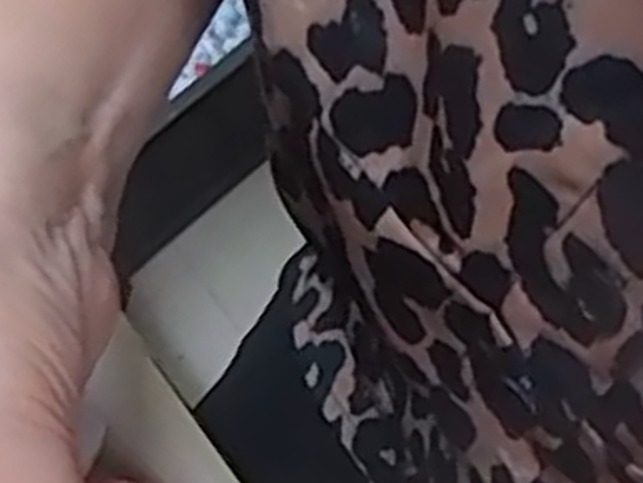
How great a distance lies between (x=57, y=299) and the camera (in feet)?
0.815

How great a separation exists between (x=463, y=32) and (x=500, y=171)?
0.025 m

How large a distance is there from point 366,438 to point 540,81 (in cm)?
24.3

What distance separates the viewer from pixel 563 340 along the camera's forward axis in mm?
214

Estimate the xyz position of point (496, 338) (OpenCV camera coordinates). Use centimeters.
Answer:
(3.5, 2.0, 22.9)

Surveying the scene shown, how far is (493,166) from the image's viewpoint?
0.208 m

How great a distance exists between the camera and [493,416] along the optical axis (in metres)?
0.246

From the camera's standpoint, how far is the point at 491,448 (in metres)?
0.252

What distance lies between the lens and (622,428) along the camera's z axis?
0.688 feet

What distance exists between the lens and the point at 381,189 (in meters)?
0.237

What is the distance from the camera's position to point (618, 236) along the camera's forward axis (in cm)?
19.8

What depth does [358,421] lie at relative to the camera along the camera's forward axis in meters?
0.421

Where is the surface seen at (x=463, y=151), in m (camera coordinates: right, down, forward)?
(0.026, -0.016, 0.211)

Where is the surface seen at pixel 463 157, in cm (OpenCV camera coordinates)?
(2.6, -1.5, 21.1)
